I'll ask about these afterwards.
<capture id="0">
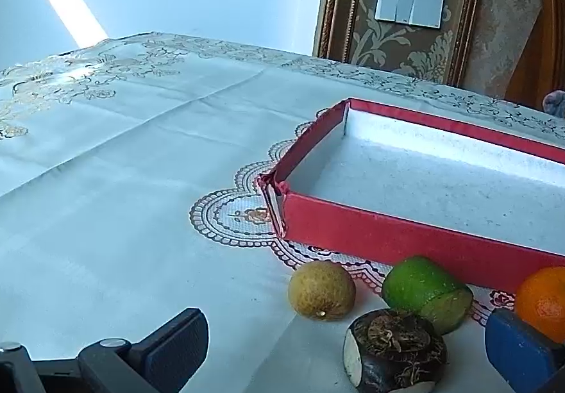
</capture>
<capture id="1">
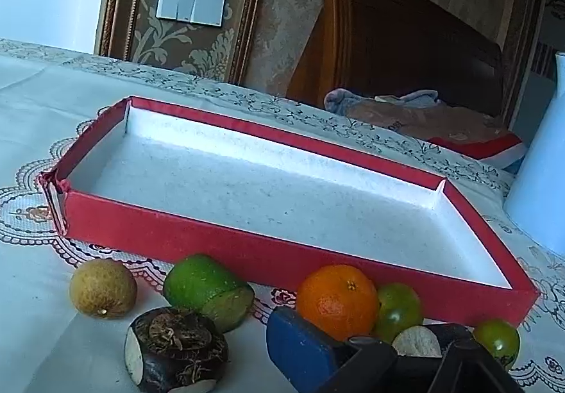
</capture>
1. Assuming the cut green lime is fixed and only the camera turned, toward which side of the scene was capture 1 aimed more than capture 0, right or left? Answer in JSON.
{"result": "right"}
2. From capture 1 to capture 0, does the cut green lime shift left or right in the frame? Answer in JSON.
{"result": "right"}
